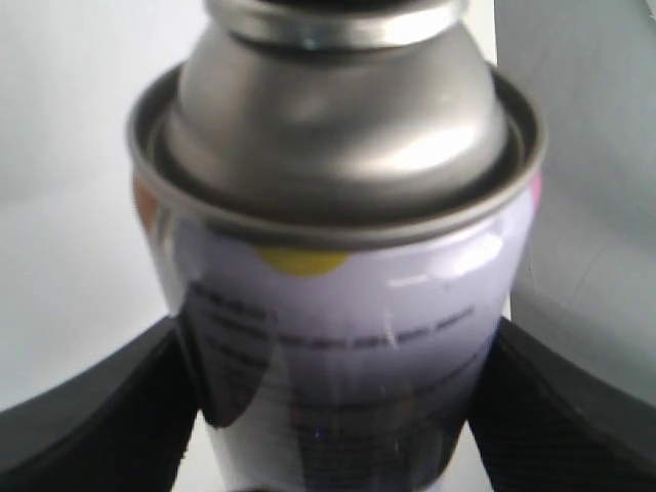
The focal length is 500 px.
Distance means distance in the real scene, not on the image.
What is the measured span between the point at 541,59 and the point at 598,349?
448mm

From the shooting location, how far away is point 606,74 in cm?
63.0

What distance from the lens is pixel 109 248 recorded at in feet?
0.691

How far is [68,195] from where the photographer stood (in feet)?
0.645

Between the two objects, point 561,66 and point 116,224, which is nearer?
point 116,224

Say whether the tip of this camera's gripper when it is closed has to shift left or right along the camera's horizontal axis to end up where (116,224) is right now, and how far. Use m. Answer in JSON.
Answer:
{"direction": "left", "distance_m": 0.090}

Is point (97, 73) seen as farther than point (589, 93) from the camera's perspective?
No

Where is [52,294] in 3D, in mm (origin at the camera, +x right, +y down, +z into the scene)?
(-106, 27, 196)

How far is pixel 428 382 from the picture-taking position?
8.2 centimetres

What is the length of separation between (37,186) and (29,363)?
67 millimetres

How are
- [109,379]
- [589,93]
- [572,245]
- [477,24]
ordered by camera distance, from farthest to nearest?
[572,245]
[589,93]
[477,24]
[109,379]

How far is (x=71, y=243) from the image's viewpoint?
19.9 centimetres

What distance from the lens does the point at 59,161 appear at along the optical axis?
0.193m

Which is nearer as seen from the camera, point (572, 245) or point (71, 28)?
point (71, 28)

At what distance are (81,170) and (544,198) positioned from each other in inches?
26.71

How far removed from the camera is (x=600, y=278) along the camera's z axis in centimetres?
74.2

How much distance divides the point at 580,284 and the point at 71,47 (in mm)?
759

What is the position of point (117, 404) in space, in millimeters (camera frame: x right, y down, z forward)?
(-33, 28, 79)

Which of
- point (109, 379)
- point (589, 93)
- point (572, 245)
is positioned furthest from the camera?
point (572, 245)

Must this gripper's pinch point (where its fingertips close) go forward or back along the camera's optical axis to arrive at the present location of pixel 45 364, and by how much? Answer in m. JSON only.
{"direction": "forward", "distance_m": 0.076}

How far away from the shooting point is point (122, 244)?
21.5cm

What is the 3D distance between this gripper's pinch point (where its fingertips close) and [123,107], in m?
0.149

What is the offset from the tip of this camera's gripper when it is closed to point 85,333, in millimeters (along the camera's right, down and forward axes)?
(-100, 10, 86)

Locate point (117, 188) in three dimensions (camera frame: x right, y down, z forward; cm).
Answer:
(-8.7, -1.5, 21.1)

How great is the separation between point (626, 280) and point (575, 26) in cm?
35.6

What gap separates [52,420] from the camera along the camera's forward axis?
0.238 feet

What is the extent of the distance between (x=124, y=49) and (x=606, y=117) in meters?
0.625
